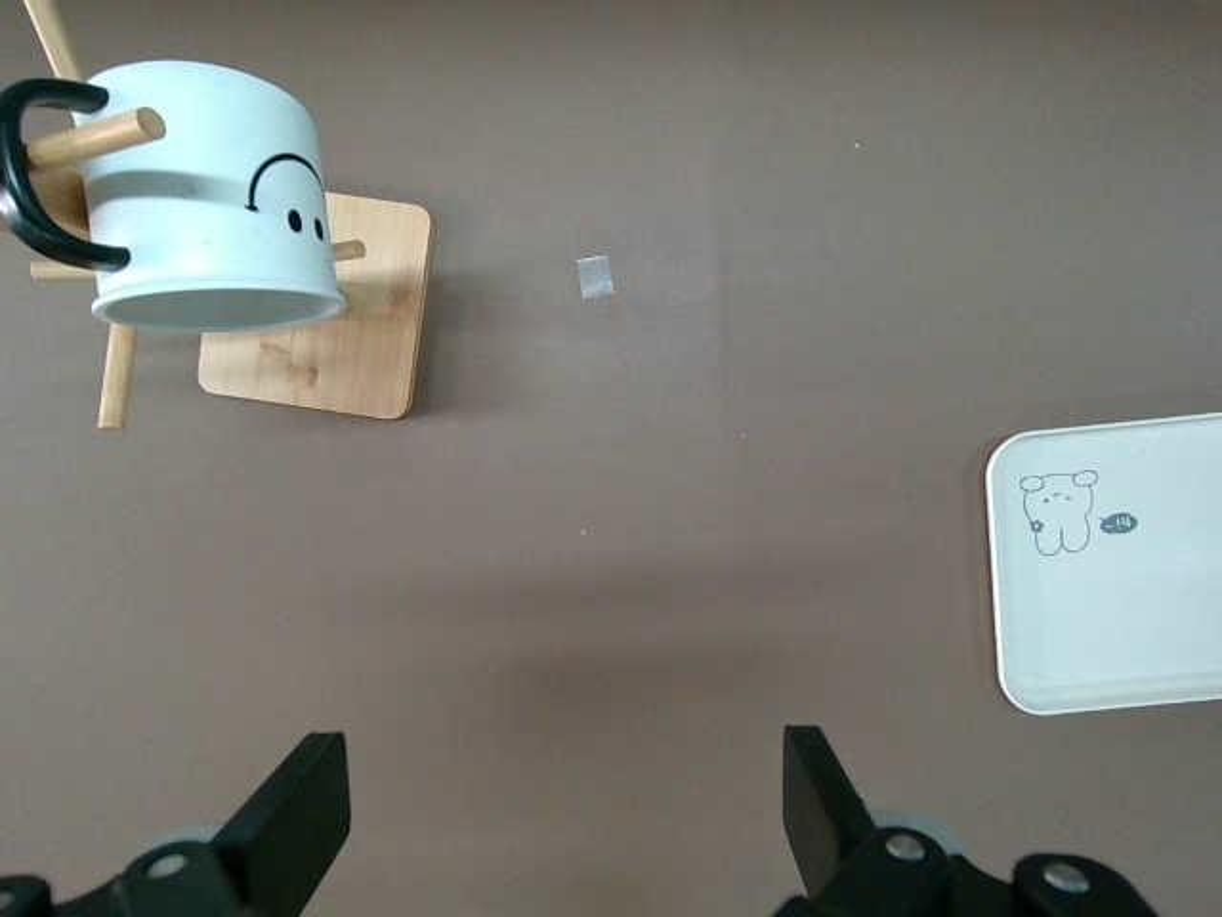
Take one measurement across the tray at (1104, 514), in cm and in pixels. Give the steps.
Real size ≈ 21.5 cm
Opposite edges: (1102, 427), (1119, 705)
Size in the image = √((1119 - 1102)² + (705 - 427)²) = 279 px
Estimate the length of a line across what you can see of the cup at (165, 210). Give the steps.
Real size ≈ 10.4 cm
Opposite edges: (142, 64), (184, 330)
Size in the image = √((184 - 142)² + (330 - 64)²) = 269 px
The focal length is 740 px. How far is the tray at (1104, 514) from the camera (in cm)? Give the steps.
Distance from the camera = focal length × real size / size in the image = 740 × 21.5 / 279 = 57.0 cm
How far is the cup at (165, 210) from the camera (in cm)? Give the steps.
Distance from the camera = focal length × real size / size in the image = 740 × 10.4 / 269 = 28.6 cm
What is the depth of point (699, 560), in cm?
56.4
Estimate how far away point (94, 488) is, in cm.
56.7
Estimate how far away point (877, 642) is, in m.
0.566
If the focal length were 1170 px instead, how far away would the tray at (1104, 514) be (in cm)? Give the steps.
Distance from the camera = focal length × real size / size in the image = 1170 × 21.5 / 279 = 90.2 cm
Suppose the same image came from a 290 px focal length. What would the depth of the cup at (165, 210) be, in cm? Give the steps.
Distance from the camera = focal length × real size / size in the image = 290 × 10.4 / 269 = 11.2 cm
